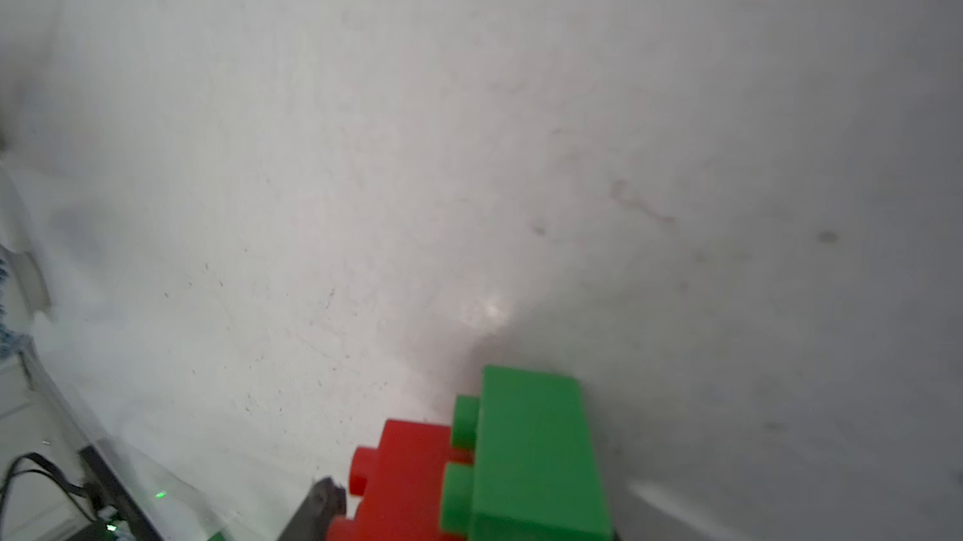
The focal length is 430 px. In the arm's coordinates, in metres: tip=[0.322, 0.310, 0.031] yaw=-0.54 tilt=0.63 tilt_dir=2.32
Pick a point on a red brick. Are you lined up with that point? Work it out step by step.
Red brick: at (401, 534)
Spot straight below the gripper: (450, 500)
Offset right in the image ≈ 0.007 m (measured parallel to the ground, though from here the point appears left of the landing spot)
Offset up in the image ≈ 0.016 m (measured parallel to the ground, though from here the point appears below the landing spot)
Image right, in the arm's axes = (cos(yaw), sin(yaw)) = (cos(-0.54), sin(-0.54)) = (0.858, -0.514)
Image up, in the arm's axes = (-sin(yaw), cos(yaw)) = (0.514, 0.858)
Move = offset right × image right + offset up × image up = 0.007 × (0.858, -0.514) + 0.016 × (0.514, 0.858) = (0.014, 0.010) m
Goal = tip + move = (0.322, 0.310) + (0.014, 0.010) = (0.336, 0.320) m
Distance to move = √(0.014² + 0.010²) = 0.017 m
Lined up (within 0.02 m)? 0.017 < 0.02, so yes
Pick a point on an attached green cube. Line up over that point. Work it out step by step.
Attached green cube: at (535, 502)
Spot straight below the gripper: (450, 500)
Offset right in the image ≈ 0.025 m
Offset up in the image ≈ 0.028 m
Image right, in the arm's axes = (cos(yaw), sin(yaw)) = (cos(-0.54), sin(-0.54)) = (0.858, -0.514)
Image up, in the arm's axes = (-sin(yaw), cos(yaw)) = (0.514, 0.858)
Move = offset right × image right + offset up × image up = 0.025 × (0.858, -0.514) + 0.028 × (0.514, 0.858) = (0.036, 0.011) m
Goal = tip + move = (0.322, 0.310) + (0.036, 0.011) = (0.358, 0.321) m
Distance to move = √(0.036² + 0.011²) = 0.038 m
Lined up before moving (within 0.02 m)? 0.038 ≥ 0.02, so no
